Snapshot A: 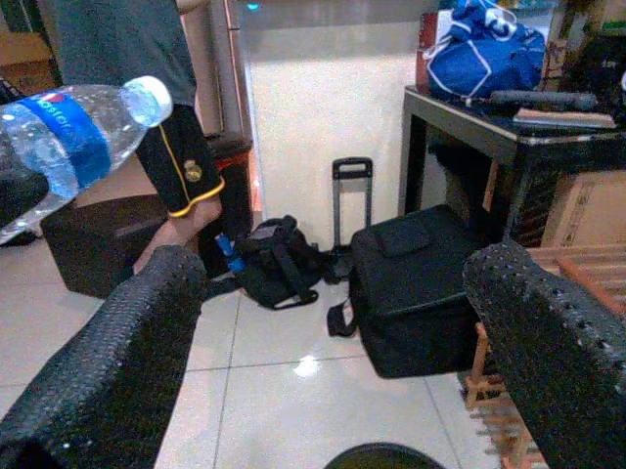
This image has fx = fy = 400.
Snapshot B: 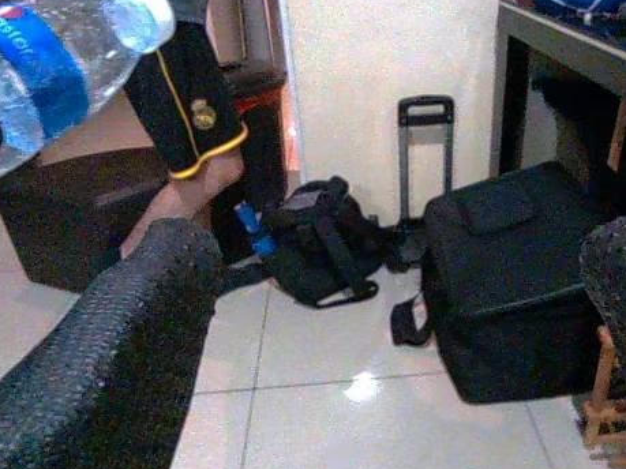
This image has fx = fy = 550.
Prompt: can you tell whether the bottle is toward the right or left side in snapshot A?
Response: Left

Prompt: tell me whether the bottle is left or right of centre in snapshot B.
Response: Left

